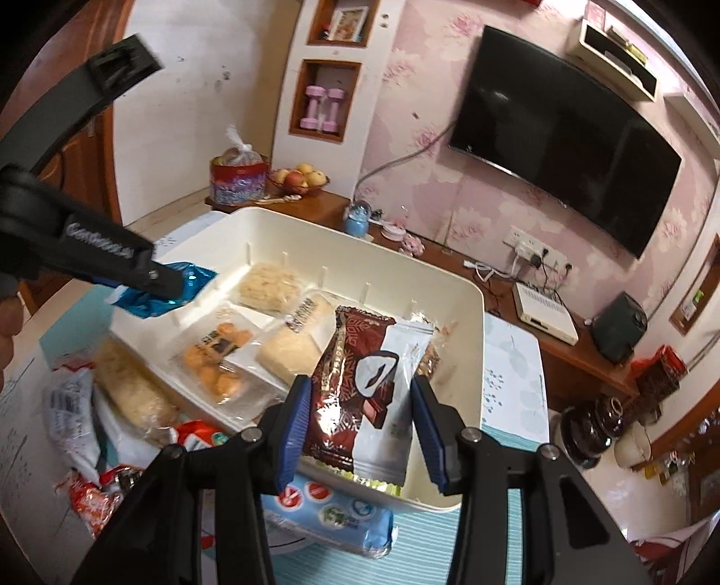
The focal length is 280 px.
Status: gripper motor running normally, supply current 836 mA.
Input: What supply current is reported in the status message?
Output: The reported supply current is 836 mA.
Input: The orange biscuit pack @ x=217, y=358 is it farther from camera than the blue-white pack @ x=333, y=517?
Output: yes
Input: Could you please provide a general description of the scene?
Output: The scene is a domestic room in which a black gripper holds a brown and white packet over a cream-coloured plastic bin containing several packaged foods. Further packets lie on the table around the bin. In the background, a dark television hangs on a wall with pink floral wallpaper, above a wooden surface holding various household items.
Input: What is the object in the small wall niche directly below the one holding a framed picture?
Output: It is a pair of pink dumbbells standing upright.
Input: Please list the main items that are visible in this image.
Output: The image shows a gripper, packaged foods, a cream-coloured plastic bin, a table, a wall-mounted television, a bowl of fruit, a pair of dumbbells and a white electronic box with cables.
